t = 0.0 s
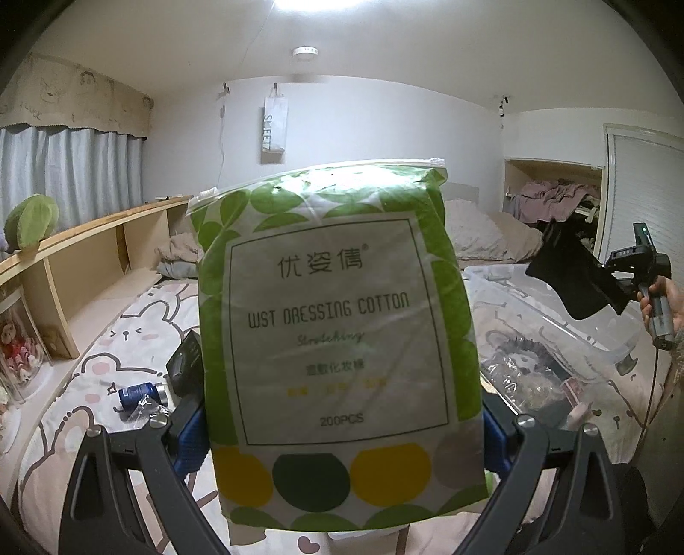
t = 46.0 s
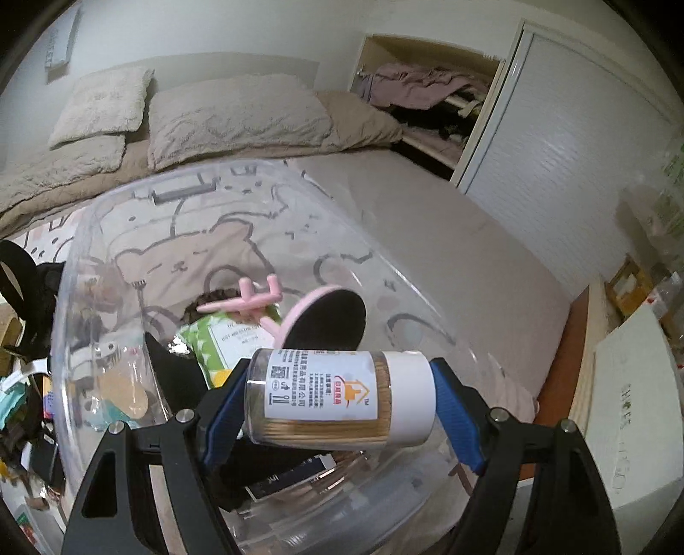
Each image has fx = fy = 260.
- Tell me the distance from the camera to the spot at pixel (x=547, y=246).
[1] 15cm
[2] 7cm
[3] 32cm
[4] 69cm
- [4]
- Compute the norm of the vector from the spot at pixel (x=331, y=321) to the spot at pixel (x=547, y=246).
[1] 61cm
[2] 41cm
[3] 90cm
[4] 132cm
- [3]
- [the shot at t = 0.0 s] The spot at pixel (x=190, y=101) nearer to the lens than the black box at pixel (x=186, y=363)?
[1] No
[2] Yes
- [1]
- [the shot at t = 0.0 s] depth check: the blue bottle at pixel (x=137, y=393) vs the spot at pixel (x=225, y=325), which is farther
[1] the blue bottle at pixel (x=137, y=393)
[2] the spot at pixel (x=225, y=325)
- [1]
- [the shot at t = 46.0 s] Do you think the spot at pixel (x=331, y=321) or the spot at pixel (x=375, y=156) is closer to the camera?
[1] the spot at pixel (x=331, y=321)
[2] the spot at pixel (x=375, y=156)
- [1]
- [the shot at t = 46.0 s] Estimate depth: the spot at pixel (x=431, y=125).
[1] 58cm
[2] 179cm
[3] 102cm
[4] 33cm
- [3]
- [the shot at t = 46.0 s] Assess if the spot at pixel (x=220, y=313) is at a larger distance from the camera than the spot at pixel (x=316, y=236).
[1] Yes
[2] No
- [2]
